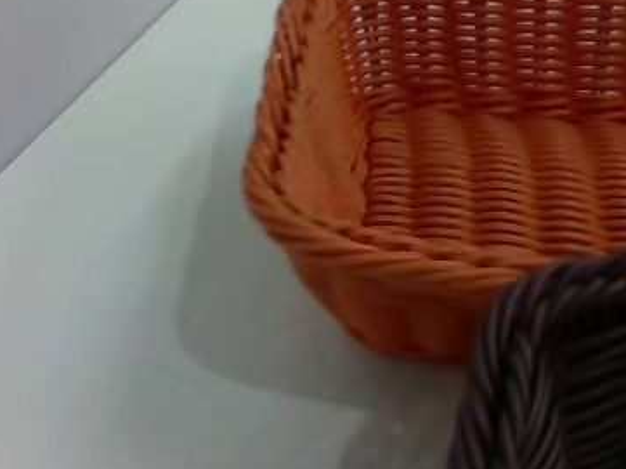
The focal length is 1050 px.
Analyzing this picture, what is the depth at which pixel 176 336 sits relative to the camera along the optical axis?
0.42 meters

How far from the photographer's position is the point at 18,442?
0.38 metres

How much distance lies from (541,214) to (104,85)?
0.23 metres

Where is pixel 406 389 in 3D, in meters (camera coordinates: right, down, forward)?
(0.035, 0.058, 0.399)

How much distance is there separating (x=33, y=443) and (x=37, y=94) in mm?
178

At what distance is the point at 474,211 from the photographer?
456mm

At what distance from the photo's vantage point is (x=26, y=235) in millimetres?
454

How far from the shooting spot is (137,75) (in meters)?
0.54

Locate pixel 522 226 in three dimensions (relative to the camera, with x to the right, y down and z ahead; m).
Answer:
(0.087, -0.003, 0.448)

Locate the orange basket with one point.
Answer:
[545,155]

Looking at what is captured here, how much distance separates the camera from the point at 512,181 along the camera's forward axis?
18.55 inches

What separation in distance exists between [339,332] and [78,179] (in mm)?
147

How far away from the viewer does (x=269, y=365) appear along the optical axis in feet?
1.34

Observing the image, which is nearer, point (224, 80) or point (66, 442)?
point (66, 442)

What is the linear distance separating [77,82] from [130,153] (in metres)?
0.05

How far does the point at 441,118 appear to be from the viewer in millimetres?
507
